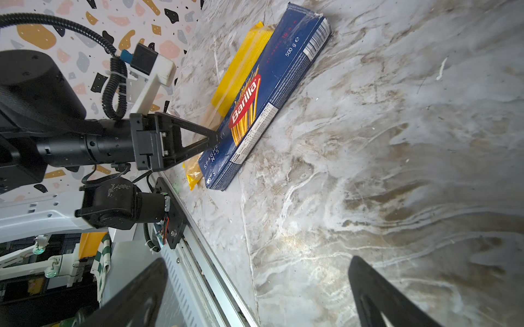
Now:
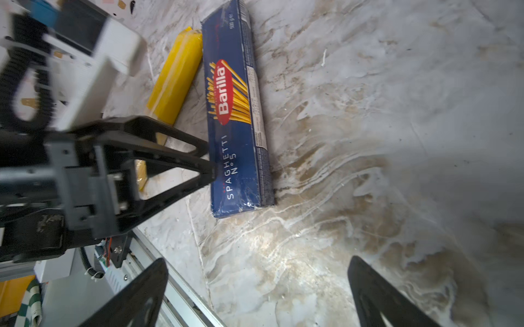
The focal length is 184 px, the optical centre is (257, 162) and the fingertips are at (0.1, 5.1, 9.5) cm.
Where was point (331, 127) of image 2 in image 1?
[443, 162]
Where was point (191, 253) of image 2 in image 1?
[242, 259]
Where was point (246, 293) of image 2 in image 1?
[300, 323]
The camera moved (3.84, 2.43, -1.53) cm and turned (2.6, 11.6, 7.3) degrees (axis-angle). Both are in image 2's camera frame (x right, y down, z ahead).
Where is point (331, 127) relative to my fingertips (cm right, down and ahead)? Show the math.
Same point in image 1: (443, 162)
Lens distortion: small
Corrected for the turn = (443, 162) rotated by (-2.6, -11.6, -7.3) degrees = (379, 152)
Disparity in x = 379 - 331 = 48 px
Pixels from centre = 379 - 257 = 122 px
Depth = (focal length * move right - pixels from centre * move ahead) / disparity = (184 * 3.84 - 122 * (-1.53)) / 48 = (706.56 - (-186.66)) / 48 = 893.22 / 48 = 18.6 cm
Right of the camera = (x - centre x) * depth / focal length = (331 - 257) * 18.6 / 184 = 7.5 cm
Down from the camera = (y - centre y) * depth / focal length = (127 - 162) * 18.6 / 184 = -3.5 cm
From the fingertips = (right, down, depth) - fingertips = (7.5, -3.5, 18.6) - (0.1, 5.1, 9.5) = (7.4, -8.6, 9.1) cm
Would closing now pinch that exact spot? no
